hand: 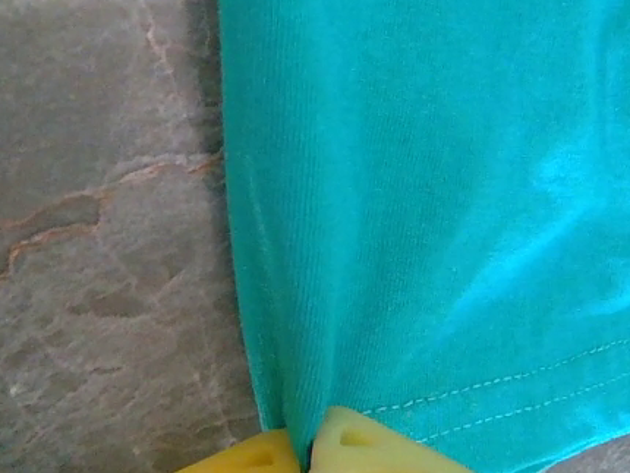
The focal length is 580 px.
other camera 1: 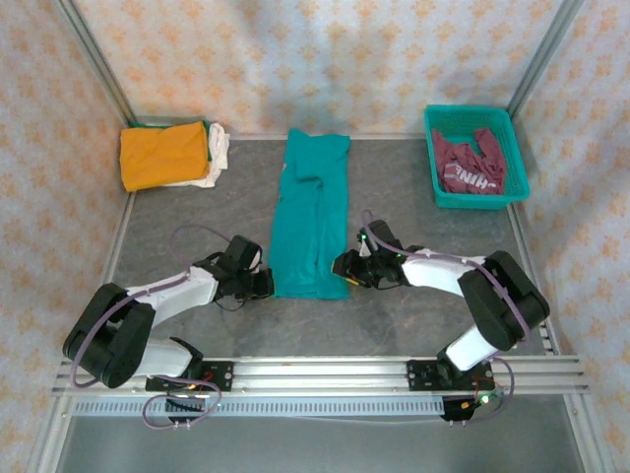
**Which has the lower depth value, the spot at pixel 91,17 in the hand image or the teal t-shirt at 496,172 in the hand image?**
The spot at pixel 91,17 in the hand image

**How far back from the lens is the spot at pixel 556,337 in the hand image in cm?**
Around 11.6cm

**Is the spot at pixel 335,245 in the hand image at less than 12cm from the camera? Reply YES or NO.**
YES

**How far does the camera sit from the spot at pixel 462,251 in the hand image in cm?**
Around 9.9cm

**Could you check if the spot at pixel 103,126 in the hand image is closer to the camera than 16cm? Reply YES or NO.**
YES

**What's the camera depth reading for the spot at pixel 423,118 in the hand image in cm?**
Around 9.3cm

